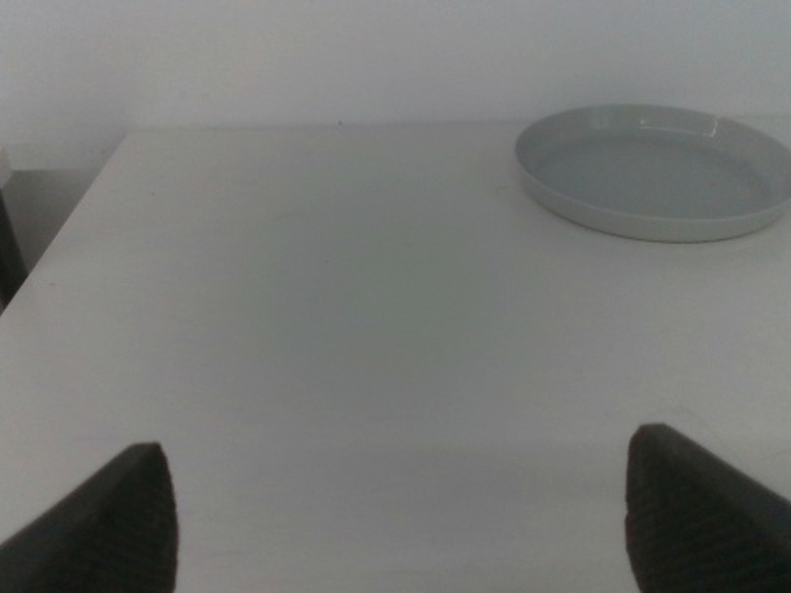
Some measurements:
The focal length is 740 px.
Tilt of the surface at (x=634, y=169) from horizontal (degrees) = 1
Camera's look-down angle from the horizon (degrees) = 34
